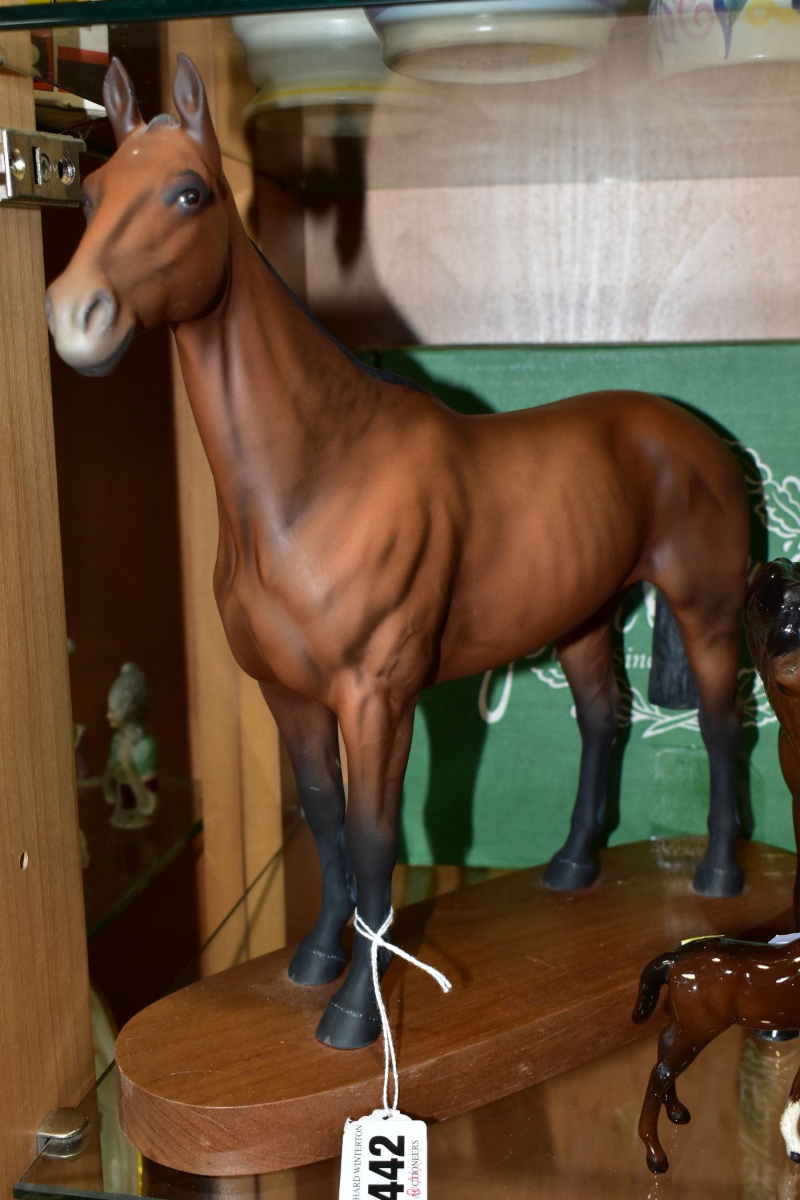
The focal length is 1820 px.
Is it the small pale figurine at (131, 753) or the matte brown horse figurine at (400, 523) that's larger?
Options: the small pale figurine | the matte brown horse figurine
the matte brown horse figurine
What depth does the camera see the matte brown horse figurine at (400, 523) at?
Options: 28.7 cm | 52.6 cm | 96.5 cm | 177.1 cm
52.6 cm
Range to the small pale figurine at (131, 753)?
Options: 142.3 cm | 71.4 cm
71.4 cm
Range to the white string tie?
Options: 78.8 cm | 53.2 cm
53.2 cm
